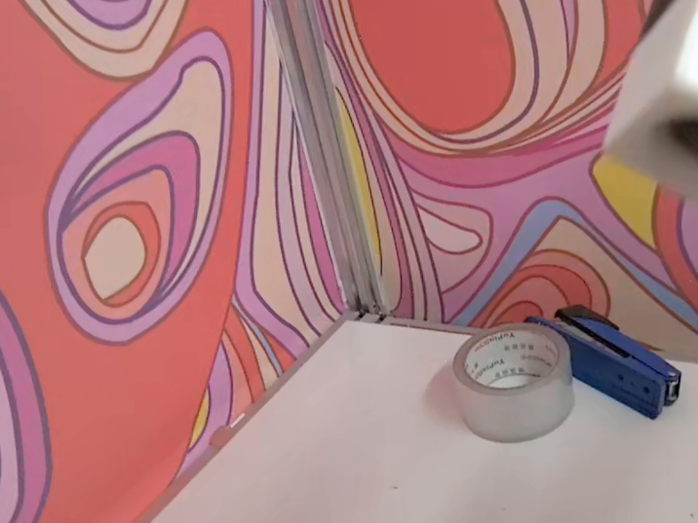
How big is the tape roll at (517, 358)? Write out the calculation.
Actual span ≈ 9.3 cm
Opposite edges: (455, 389), (572, 377)
Span in pixels = √((572 − 455)² + (389 − 377)²) = 118 px
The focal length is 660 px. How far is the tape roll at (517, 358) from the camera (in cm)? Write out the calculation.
Distance = focal length × actual span / span in pixels = 660 × 9.3 / 118 = 52.0 cm
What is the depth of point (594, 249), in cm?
64.4
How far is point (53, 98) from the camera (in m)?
0.488
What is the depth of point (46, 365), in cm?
49.7
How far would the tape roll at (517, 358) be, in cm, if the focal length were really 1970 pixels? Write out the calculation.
Distance = focal length × actual span / span in pixels = 1970 × 9.3 / 118 = 155.3 cm
